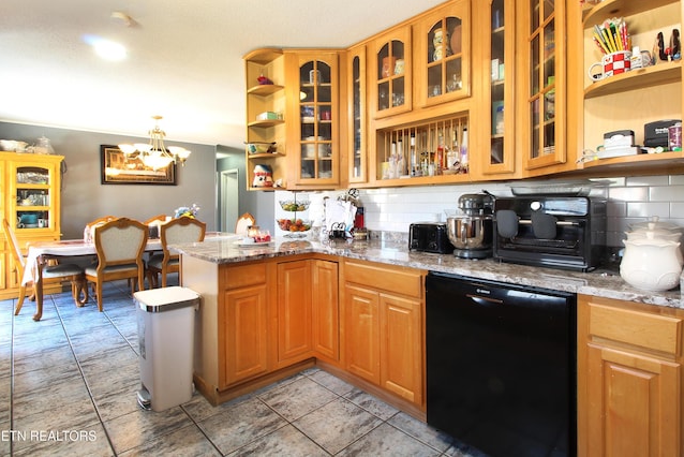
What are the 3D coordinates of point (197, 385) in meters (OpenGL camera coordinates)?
(-0.90, -0.98, -2.24)

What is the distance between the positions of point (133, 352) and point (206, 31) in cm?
242

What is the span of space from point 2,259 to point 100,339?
2.60 m

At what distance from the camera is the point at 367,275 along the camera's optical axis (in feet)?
6.74

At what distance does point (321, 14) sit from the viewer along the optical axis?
7.33ft

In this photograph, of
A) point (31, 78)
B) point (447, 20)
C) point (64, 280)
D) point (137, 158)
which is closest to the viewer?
point (447, 20)

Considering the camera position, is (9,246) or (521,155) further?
(9,246)

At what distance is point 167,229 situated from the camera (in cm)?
415

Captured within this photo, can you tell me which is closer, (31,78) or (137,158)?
(31,78)

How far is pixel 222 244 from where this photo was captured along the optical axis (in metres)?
2.63

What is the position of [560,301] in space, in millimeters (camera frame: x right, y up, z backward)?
(802, -270, -1323)

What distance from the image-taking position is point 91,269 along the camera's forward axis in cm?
398

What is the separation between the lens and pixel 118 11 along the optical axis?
7.04 ft

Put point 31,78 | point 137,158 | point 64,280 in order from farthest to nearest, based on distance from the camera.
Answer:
point 137,158 → point 64,280 → point 31,78

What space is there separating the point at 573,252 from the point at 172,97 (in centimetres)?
388

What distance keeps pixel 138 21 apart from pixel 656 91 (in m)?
2.78

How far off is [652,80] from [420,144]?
1312 mm

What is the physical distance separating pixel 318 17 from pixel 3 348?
350 centimetres

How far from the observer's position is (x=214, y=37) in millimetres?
2498

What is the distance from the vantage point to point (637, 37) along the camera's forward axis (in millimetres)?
1460

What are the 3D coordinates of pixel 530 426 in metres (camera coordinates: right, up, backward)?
(0.74, -0.78, -1.42)

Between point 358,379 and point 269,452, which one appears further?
point 358,379

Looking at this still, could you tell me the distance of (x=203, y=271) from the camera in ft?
7.07
